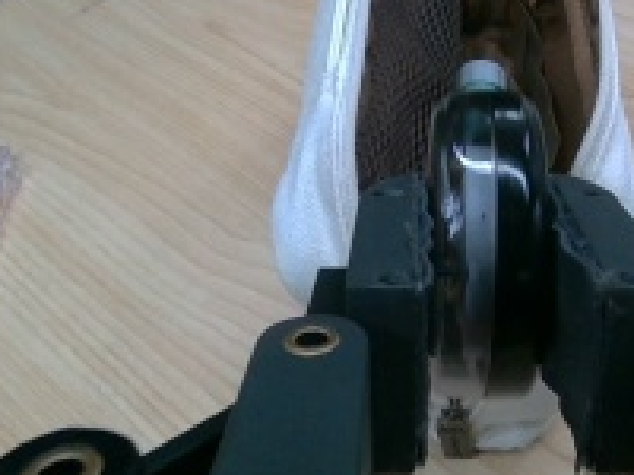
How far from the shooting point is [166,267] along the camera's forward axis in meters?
0.297

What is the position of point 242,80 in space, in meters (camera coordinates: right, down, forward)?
(-0.038, -0.082, 0.366)

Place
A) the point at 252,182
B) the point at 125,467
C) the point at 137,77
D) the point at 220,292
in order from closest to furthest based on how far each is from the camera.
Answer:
the point at 125,467 < the point at 220,292 < the point at 252,182 < the point at 137,77

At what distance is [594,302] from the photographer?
0.073m

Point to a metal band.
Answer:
(483,239)

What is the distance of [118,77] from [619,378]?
1.203 ft

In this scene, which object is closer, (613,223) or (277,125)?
(613,223)

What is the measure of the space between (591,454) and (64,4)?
0.468m

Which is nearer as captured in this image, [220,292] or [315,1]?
[220,292]

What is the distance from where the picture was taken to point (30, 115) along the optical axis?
1.286 ft

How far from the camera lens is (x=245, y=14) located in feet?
1.331

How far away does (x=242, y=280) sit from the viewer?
282mm

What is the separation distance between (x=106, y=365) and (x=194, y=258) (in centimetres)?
5.3

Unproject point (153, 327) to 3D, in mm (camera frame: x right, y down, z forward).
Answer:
(-61, 34, 279)

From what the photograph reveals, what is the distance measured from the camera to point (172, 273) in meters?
0.294

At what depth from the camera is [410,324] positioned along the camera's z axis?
76 mm

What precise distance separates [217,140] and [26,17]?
0.208 meters

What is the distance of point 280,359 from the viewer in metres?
0.070
